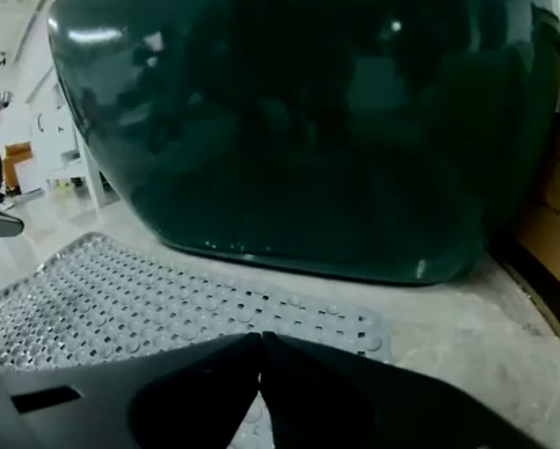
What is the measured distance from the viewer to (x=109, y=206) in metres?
0.745

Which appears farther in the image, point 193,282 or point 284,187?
point 193,282

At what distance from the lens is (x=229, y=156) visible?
0.868 feet

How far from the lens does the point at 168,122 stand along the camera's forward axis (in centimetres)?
25.2

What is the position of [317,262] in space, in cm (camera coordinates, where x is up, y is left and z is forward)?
(-6.2, -6.3, 33.1)

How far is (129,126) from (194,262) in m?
0.274

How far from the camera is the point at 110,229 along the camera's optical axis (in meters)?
0.520

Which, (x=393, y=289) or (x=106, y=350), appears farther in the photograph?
(x=393, y=289)

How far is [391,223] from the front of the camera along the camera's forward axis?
26.6cm

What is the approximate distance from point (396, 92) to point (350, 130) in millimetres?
65

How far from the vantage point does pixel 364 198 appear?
0.256 meters

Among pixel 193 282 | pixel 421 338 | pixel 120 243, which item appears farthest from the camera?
pixel 120 243

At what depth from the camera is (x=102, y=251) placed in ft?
1.271

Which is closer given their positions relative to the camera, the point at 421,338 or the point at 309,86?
the point at 309,86

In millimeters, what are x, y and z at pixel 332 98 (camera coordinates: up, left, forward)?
(134, -57, 199)

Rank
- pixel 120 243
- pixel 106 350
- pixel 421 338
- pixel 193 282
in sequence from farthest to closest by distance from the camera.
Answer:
pixel 120 243 → pixel 193 282 → pixel 421 338 → pixel 106 350

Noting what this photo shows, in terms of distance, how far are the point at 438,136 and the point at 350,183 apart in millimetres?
119

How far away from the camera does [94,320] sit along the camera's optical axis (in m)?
0.222

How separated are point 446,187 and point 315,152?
0.174m

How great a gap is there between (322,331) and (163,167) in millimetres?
342

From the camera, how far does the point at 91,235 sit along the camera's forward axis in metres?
0.404

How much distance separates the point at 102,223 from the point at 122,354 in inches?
23.72

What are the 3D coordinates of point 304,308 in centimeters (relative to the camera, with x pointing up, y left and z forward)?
(-11.9, -3.5, 27.6)
